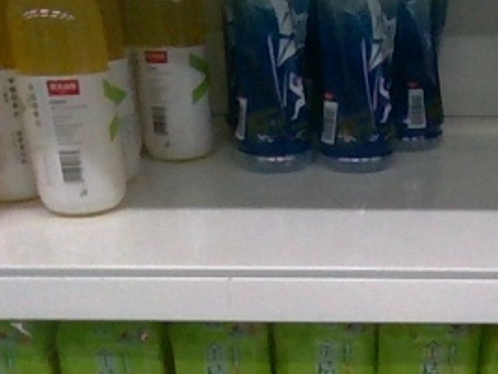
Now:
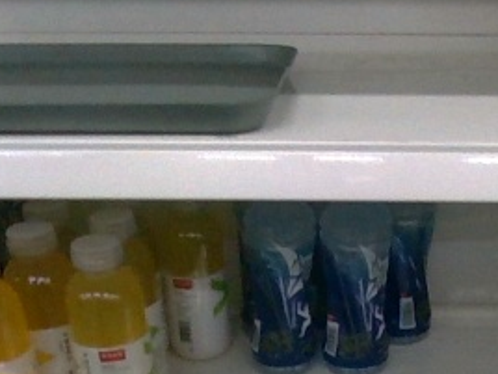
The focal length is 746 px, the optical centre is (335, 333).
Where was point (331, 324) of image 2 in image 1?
[329, 105]
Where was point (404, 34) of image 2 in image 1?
out of view
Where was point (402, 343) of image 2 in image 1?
[411, 148]
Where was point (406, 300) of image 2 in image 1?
[415, 92]
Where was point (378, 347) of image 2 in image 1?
[382, 133]
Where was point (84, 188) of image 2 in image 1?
out of view
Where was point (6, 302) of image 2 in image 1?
out of view
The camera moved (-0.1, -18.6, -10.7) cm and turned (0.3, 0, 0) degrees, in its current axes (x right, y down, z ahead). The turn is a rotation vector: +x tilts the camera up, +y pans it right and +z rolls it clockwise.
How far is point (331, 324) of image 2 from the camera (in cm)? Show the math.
In image 1: (329, 105)
Lens distortion: small
With the camera's turn undone = (329, 105) rotated by (-0.3, 0, 0) degrees = (329, 109)
Disparity in y = 109 - 324 = -215 px
Pixels from centre = 109 - 333 = -224 px
Depth = (focal length * move down - pixels from centre * move ahead) / disparity = (746 * (-18.6) - (-224) * (-10.7)) / (-215) = (-13875.6 - 2396.8) / (-215) = -16272.4 / (-215) = 75.7 cm
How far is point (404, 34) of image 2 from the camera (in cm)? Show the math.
In image 1: out of view, so can't triangulate
Depth by eye ~ 73.8 cm
